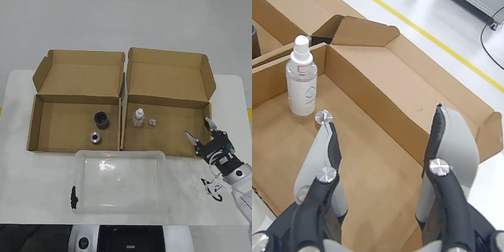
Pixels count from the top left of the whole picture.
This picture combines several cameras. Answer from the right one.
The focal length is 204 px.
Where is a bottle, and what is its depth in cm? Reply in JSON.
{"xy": [301, 83], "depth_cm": 28.0}
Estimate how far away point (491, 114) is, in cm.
50.3
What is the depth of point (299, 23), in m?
0.364
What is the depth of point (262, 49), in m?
0.387
